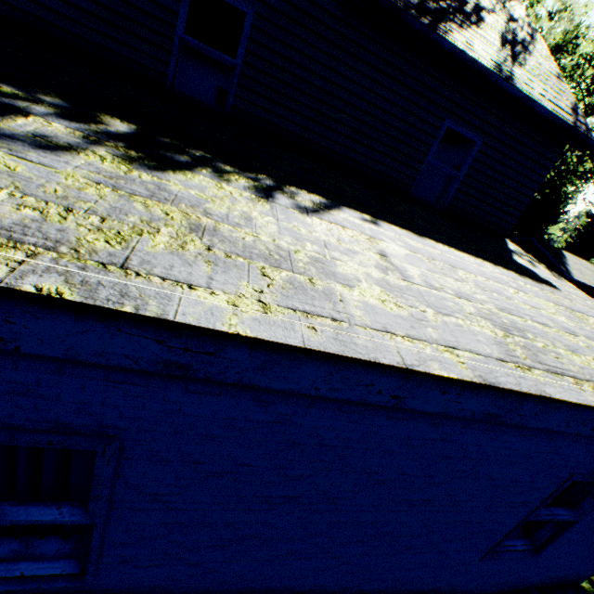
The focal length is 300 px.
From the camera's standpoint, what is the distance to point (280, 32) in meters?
4.84

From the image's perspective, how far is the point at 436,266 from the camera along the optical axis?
3.19 meters

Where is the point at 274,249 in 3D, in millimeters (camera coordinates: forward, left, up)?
(2000, 153, 322)

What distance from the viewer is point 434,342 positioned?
1.88 metres

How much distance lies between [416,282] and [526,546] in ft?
13.0

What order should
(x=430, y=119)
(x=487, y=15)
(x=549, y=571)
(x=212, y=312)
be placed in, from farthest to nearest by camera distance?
(x=487, y=15), (x=430, y=119), (x=549, y=571), (x=212, y=312)

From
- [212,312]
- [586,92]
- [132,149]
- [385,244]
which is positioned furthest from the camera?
[586,92]

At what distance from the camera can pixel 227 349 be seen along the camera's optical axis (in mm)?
1404

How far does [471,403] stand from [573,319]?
2.98m

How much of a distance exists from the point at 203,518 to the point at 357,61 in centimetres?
673

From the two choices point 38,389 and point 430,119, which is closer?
point 38,389

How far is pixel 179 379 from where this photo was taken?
4.92ft

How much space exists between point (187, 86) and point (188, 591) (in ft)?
52.5

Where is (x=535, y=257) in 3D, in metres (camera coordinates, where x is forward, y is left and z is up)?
(30.70, -24.61, 4.08)

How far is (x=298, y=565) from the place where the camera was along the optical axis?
268 cm

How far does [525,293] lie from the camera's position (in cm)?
384

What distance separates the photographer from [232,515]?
6.98 ft

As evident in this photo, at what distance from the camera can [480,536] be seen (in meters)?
3.17

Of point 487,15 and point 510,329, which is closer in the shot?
point 510,329

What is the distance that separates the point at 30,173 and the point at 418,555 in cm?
453

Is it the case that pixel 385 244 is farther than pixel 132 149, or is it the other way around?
pixel 385 244

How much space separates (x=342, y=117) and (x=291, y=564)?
6.53 metres

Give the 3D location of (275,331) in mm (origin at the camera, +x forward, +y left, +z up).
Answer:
(1362, 100, -160)
